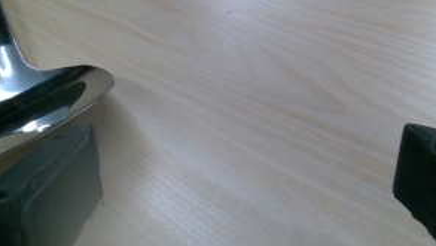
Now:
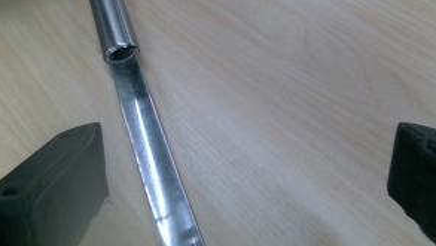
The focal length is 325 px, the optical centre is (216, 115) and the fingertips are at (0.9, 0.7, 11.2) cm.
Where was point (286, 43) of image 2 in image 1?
[176, 38]
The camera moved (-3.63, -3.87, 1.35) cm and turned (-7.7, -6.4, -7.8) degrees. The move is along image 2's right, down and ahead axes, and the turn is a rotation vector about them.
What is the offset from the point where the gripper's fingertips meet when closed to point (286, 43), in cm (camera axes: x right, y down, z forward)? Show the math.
In image 1: (176, 38)
Lens distortion: small
Without the rotation = (176, 38) rotated by (7.7, 6.4, 7.8) degrees = (226, -12)
Shift in x = 226 - 286 = -60 px
Pixels from centre = 226 - 216 = 10 px
Depth = (focal length · move right - pixels from centre · move ahead) / shift = (325 · (-3.63) - 10 · 1.35) / (-60) = (-1179.75 - 13.5) / (-60) = -1193.25 / (-60) = 19.9 cm
Right of the camera = (x - centre x) · depth / focal length = (286 - 216) · 19.9 / 325 = 4.3 cm
Down from the camera = (y - centre y) · depth / focal length = (43 - 115) · 19.9 / 325 = -4.4 cm
Offset = (right, down, depth) - fingertips = (4.3, -4.4, 19.9) - (0.9, 0.7, 11.2) = (3.4, -5.1, 8.7) cm
Between the fingers? no
